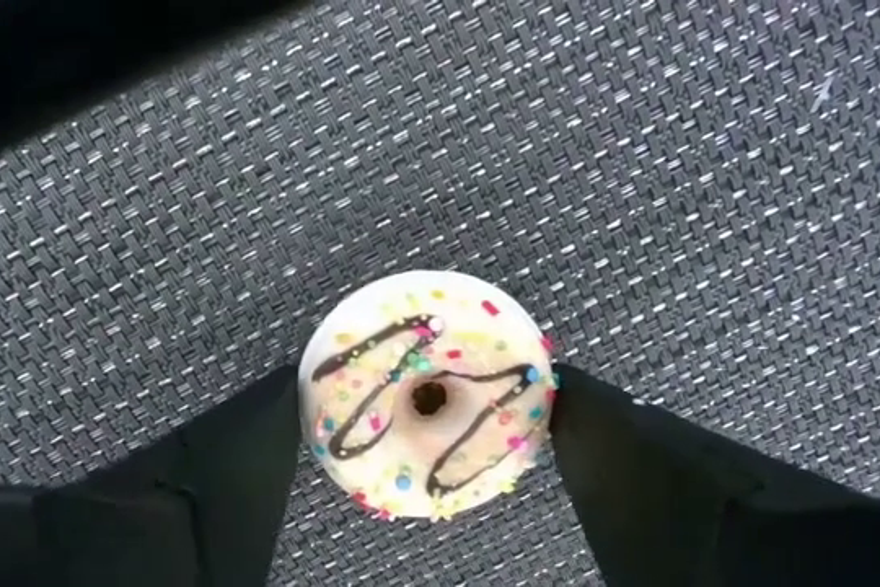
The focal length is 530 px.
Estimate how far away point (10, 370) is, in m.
0.109
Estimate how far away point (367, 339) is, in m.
0.095
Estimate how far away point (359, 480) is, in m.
0.098
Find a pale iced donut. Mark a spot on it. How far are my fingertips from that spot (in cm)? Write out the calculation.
Where the fingertips would meet: pixel (429, 392), depth ≈ 11.0 cm
Pale iced donut: pixel (429, 377), depth ≈ 9.6 cm
Forward = object depth - fingertip depth = 9.6 - 11.0 = -1.4 cm
Right of the fingertips ≈ -0.1 cm
Down from the fingertips ≈ -0.5 cm
Total distance = √(forward² + right² + down²) = √((-1.4)² + (-0.1)² + (-0.5)²) = 1.5 cm
